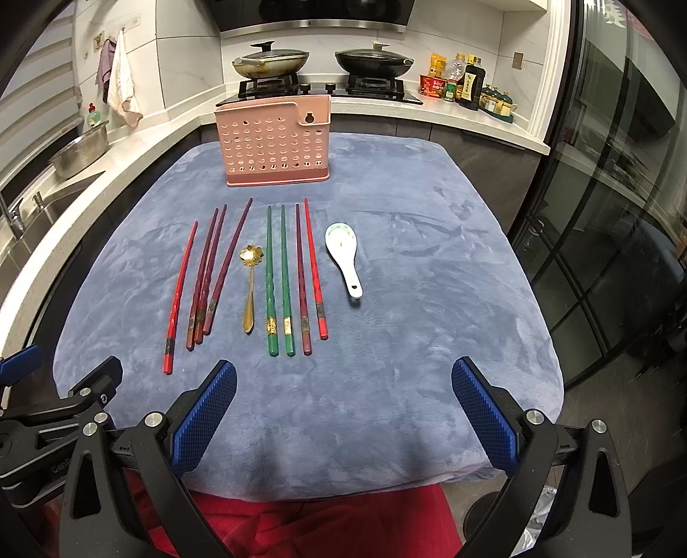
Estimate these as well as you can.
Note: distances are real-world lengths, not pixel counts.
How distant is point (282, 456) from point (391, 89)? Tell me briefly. It's about 1.167 meters.
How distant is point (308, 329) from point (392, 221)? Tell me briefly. It's about 0.205 meters.
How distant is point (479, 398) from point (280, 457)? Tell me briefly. It's about 0.168 meters.
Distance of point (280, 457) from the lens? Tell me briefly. Close to 0.178 meters.
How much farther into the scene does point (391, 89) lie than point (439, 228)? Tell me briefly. Estimated 0.472 meters.
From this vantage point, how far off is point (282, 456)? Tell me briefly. Somewhere near 0.179 meters.
